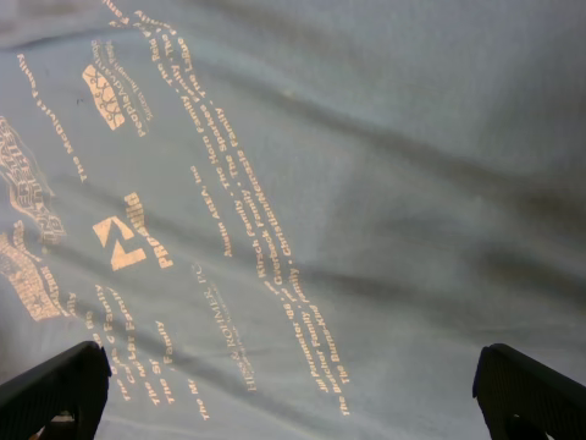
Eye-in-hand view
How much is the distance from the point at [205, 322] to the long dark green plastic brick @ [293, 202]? I can't see the long dark green plastic brick here.
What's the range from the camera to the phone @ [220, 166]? There isn't a phone in this view.
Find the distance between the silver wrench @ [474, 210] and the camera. I'd need a view that shows the silver wrench, and this one doesn't.
